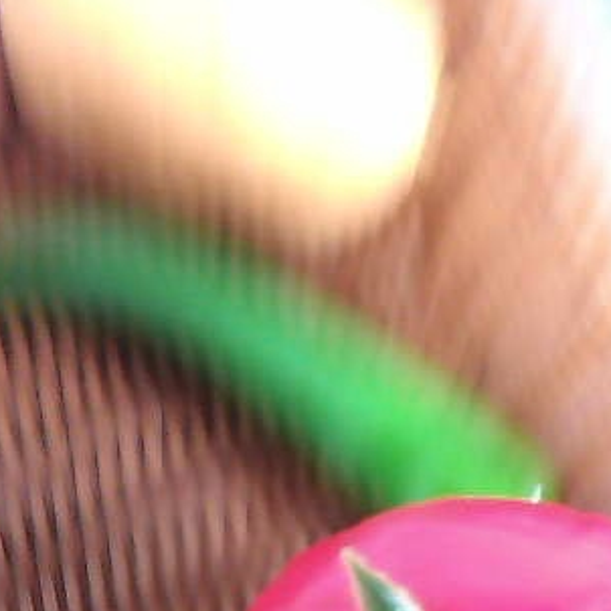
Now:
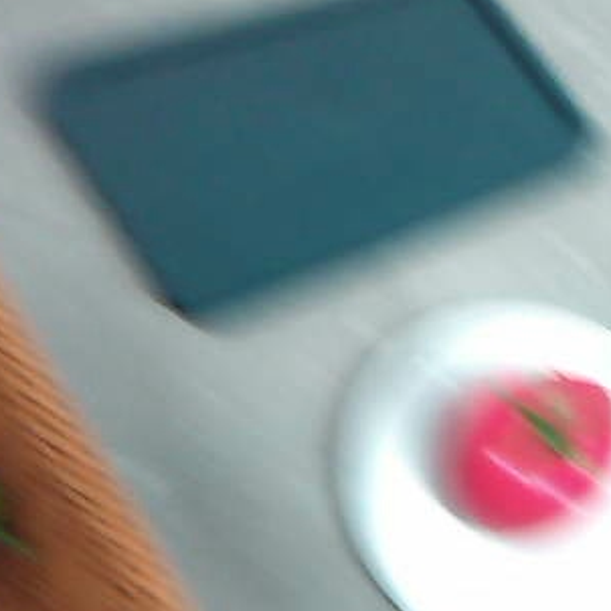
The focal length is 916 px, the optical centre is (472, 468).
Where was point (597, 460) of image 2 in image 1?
out of view
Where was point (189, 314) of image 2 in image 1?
out of view
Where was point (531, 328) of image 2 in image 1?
out of view
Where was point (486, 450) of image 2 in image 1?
out of view
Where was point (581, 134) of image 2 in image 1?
out of view
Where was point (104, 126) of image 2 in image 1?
out of view
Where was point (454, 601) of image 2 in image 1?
out of view
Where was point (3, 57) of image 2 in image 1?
out of view
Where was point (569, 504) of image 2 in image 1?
out of view
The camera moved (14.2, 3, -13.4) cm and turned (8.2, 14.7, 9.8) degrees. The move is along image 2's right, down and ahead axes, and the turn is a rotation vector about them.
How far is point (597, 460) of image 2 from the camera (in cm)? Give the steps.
Match in image 1: out of view, so can't triangulate
Estimated depth: about 39.9 cm
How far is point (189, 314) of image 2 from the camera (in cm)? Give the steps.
Match in image 1: out of view, so can't triangulate
Estimated depth: about 41.5 cm
